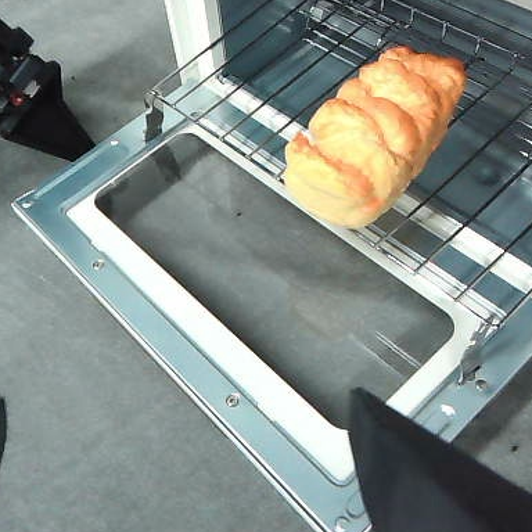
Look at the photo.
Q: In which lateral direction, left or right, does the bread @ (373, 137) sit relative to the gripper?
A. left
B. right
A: B.
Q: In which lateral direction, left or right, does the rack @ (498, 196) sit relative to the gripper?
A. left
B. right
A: B.
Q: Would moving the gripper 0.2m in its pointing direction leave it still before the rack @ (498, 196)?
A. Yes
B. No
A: A.
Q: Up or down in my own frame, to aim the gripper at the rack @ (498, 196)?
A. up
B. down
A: B.
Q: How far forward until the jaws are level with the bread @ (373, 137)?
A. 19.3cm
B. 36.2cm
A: A.
